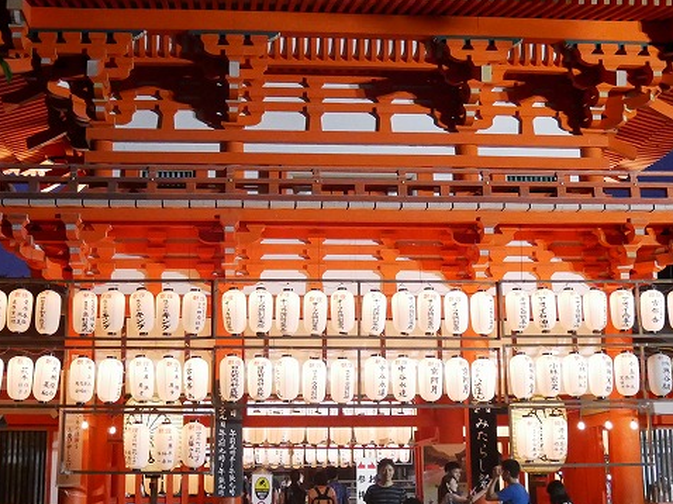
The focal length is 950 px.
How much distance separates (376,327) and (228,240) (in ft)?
7.97

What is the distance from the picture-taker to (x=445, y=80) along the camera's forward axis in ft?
47.5

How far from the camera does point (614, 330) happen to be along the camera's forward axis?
45.3 feet

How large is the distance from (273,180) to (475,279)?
3422 mm

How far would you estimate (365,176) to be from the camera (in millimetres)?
13578

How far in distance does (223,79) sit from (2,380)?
5305 mm

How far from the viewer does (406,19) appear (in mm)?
13671

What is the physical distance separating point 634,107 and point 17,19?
9184mm

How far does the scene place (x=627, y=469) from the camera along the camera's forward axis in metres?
14.4

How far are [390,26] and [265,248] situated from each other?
12.6 ft

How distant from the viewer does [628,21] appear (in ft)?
46.4

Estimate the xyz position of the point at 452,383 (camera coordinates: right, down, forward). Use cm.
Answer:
(162, 184, 1340)

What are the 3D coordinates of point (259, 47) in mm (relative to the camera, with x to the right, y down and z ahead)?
(-1106, -2946, 13490)

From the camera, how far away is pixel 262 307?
13224mm

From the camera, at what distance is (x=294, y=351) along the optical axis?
1350 centimetres

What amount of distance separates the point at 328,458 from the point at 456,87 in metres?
13.8

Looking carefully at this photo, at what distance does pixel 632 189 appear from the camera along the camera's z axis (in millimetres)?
14090

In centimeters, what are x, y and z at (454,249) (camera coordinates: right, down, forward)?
(178, -4, 1449)
